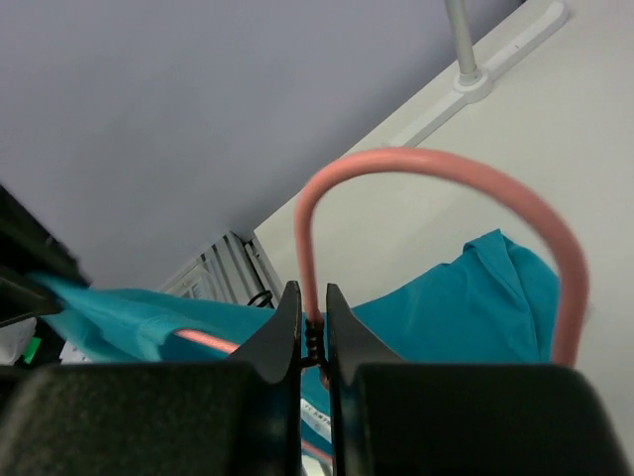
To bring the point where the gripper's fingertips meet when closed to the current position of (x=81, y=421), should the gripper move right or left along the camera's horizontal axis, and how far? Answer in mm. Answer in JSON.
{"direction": "left", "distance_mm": 18}

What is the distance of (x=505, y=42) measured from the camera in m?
0.669

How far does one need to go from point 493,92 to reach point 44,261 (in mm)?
651

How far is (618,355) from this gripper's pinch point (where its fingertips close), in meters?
0.371

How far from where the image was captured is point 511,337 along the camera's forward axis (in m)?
0.406

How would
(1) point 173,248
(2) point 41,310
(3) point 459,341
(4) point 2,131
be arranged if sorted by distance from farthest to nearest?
(1) point 173,248
(4) point 2,131
(3) point 459,341
(2) point 41,310

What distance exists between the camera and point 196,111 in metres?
0.612

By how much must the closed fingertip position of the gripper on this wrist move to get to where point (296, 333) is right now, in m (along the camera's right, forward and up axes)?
(-0.004, -0.051, -0.004)

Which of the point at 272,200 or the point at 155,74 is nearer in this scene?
the point at 155,74

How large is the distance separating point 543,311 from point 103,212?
65.4 cm

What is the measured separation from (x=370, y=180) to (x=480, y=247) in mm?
241

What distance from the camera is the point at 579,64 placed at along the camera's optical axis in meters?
0.570

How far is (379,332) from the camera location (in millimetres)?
484

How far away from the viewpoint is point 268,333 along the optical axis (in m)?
0.096

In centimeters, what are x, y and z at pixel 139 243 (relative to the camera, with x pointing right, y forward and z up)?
(-33.3, 70.7, -0.2)

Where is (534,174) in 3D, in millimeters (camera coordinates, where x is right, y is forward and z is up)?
(284, 512, 91)

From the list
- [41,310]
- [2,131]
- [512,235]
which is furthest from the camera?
[2,131]

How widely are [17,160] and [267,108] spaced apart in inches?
14.85

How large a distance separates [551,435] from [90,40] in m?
0.633

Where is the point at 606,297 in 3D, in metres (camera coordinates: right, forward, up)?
(0.295, 0.396, -0.058)

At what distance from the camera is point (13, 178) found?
0.555 metres

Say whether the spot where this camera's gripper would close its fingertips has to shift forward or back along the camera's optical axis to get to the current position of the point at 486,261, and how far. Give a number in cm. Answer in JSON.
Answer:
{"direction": "forward", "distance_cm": 31.2}

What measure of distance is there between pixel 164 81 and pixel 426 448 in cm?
63.9

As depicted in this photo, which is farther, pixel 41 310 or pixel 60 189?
pixel 60 189

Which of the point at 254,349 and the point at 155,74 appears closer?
the point at 254,349

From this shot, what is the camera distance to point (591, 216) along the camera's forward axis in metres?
0.446

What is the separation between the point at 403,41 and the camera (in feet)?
2.278
